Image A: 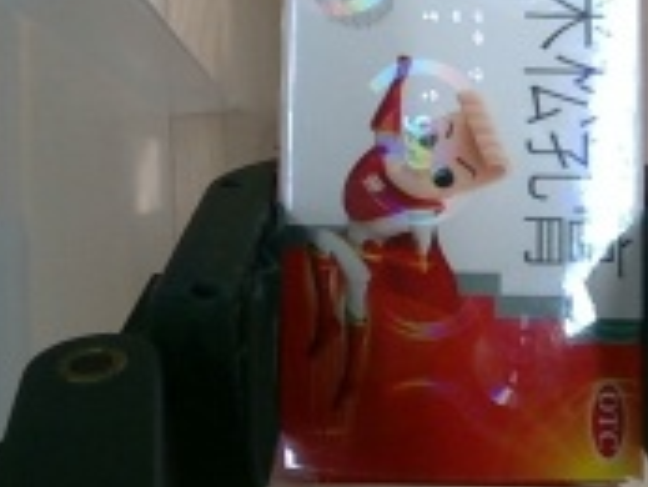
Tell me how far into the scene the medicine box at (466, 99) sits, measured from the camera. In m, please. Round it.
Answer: Maybe 0.09 m.
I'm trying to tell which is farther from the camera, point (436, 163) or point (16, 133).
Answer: Looks like point (16, 133).
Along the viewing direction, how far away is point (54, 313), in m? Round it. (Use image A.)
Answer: It's about 0.20 m away.
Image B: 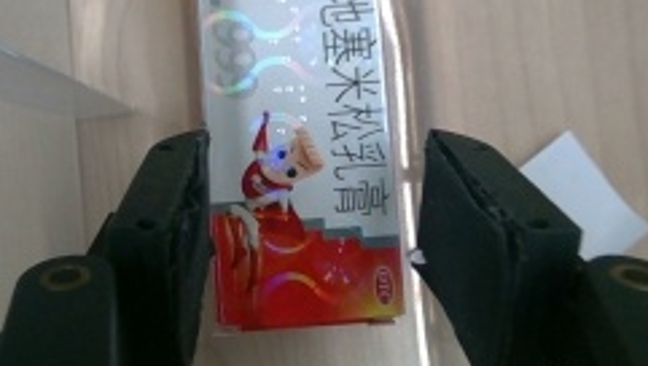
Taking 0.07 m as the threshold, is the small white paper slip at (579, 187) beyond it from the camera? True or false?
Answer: True.
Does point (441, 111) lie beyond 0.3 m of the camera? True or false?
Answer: False.
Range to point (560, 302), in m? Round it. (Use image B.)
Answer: Around 0.08 m.
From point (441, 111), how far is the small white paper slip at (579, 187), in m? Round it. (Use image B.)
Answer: The distance is about 0.04 m.
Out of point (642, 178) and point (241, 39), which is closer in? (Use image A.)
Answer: Point (642, 178) is closer.
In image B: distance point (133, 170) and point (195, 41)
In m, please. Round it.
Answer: Close to 0.04 m.
